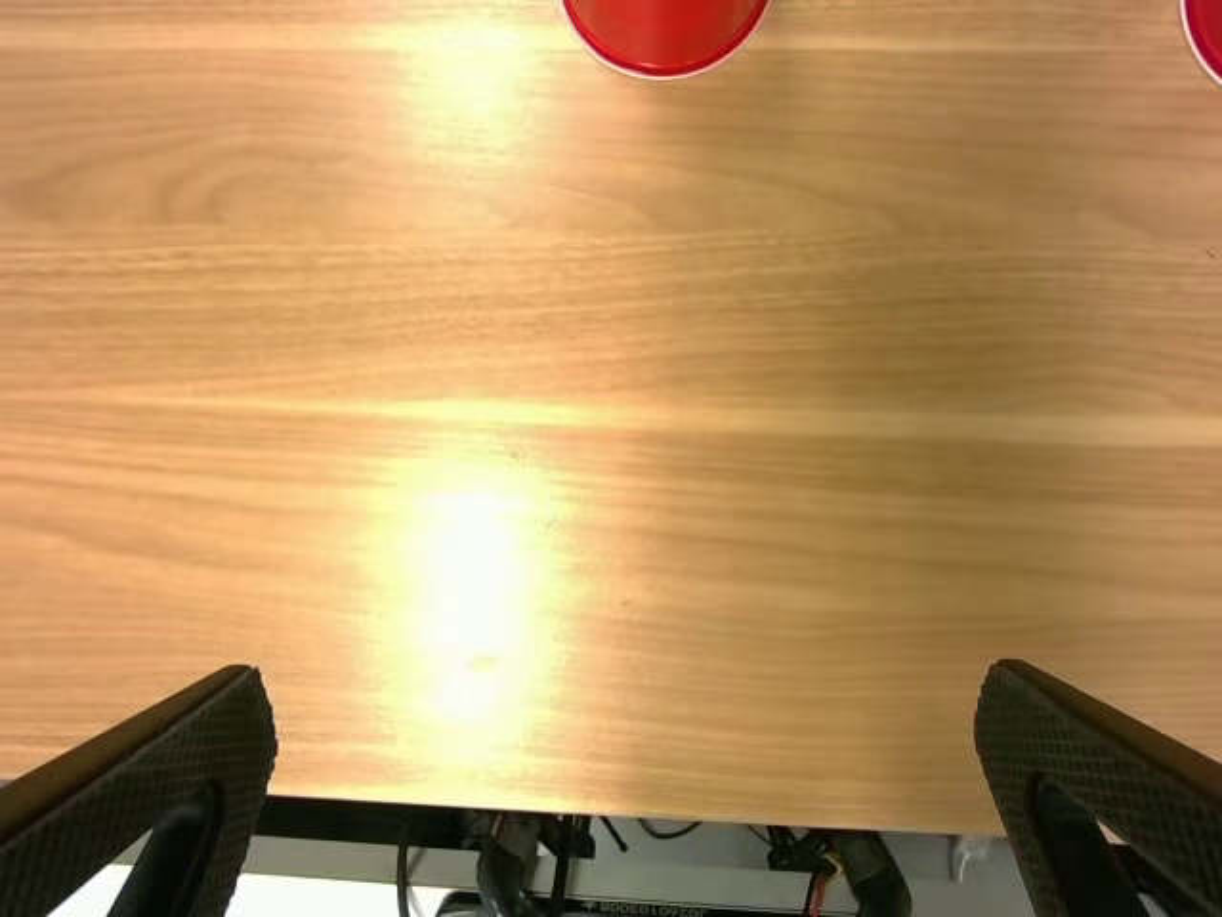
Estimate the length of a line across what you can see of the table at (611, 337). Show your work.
Actual size ≈ 32.3 cm
Opposite edges: (611, 73), (611, 810)
Size in pixels = 810 - 73 = 737 px
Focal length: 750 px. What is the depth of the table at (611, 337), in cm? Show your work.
Depth = focal length * actual size / size in pixels = 750 * 32.3 / 737 = 32.9 cm
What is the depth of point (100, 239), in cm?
33.0
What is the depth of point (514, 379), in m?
0.326
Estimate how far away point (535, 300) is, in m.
0.325
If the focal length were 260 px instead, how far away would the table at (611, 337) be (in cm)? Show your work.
Depth = focal length * actual size / size in pixels = 260 * 32.3 / 737 = 11.4 cm
